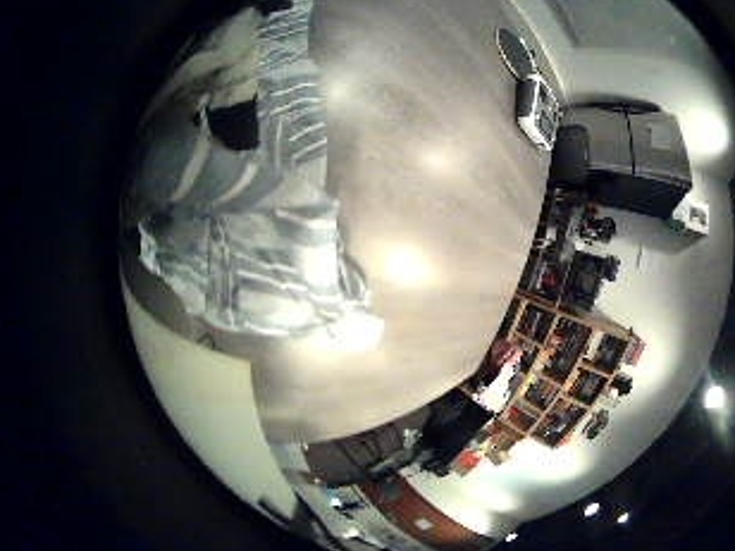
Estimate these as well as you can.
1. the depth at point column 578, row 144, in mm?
371 mm, roughly.
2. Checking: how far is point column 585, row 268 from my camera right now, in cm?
Looks like 81.0 cm.
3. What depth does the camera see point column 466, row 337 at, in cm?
That's 36.5 cm.
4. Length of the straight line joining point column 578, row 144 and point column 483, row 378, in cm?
Close to 188.7 cm.
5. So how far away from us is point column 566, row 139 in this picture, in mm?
Close to 433 mm.
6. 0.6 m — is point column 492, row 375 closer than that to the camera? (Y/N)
N.
